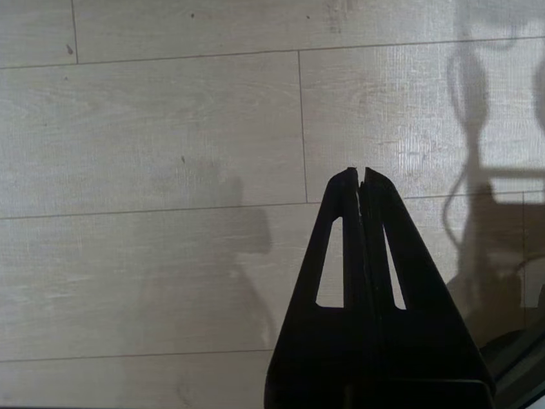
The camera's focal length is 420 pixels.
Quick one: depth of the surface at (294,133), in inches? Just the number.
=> 21
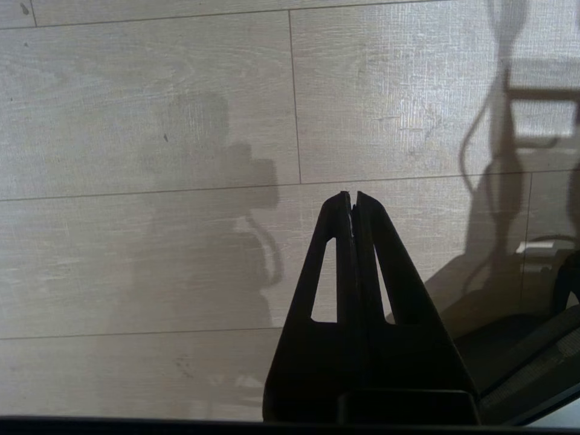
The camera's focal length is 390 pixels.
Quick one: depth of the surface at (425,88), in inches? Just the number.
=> 18
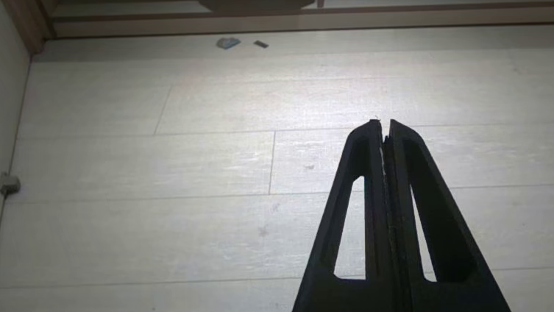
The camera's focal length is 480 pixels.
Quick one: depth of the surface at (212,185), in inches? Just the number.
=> 41
